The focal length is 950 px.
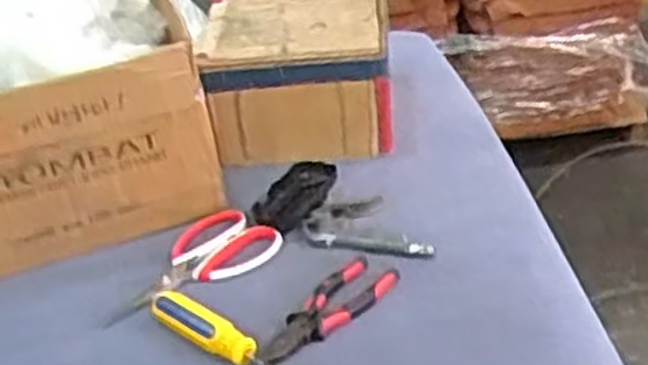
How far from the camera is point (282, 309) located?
849 mm

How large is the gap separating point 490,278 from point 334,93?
11.92 inches

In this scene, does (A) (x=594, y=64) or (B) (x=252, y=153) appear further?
(A) (x=594, y=64)

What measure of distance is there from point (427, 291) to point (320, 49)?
33.0cm

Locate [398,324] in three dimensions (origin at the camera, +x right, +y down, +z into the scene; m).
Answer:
(0.065, 0.124, 0.827)

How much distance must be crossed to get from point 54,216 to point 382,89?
1.233ft

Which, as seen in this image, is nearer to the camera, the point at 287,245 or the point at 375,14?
the point at 287,245

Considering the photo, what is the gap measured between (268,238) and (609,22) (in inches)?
64.08

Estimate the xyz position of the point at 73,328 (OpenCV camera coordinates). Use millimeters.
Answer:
(-227, 133, 879)

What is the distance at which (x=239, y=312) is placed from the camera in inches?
33.22

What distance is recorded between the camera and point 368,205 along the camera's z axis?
0.987m

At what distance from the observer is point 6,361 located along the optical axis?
2.776ft

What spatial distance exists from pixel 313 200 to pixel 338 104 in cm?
13.3

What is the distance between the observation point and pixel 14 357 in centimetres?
84.9

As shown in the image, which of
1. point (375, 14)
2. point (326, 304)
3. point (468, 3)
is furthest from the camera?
point (468, 3)

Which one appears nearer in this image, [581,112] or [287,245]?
[287,245]

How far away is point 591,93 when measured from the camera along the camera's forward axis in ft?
7.953

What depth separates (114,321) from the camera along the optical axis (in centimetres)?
88.0

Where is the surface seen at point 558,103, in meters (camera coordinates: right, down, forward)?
(0.602, -0.204, 2.409)

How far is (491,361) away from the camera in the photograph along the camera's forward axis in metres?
0.783

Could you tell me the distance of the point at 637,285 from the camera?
2.021 m

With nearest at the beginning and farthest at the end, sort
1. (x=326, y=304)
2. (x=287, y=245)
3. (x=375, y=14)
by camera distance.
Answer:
(x=326, y=304)
(x=287, y=245)
(x=375, y=14)

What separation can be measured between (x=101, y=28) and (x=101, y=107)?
0.483 ft
